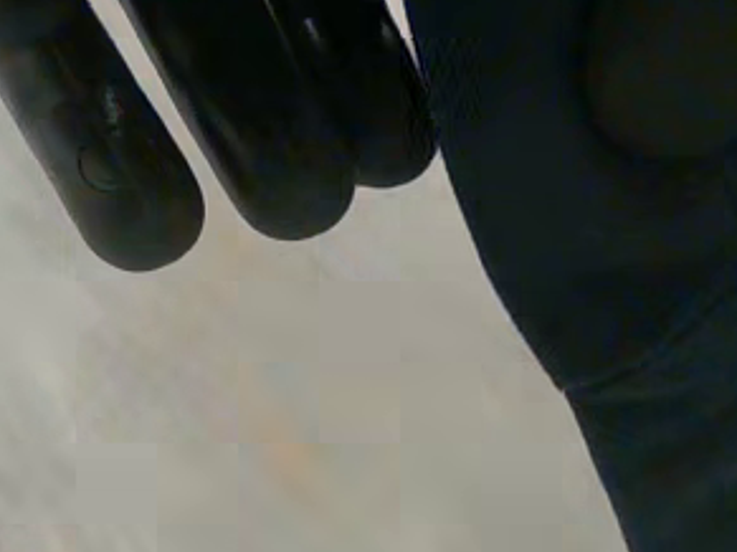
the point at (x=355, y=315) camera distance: 0.626 m
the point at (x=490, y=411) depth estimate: 0.594 m
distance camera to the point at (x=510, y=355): 0.597 m
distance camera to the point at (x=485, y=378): 0.598 m
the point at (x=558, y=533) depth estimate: 0.569 m
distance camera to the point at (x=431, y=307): 0.615 m
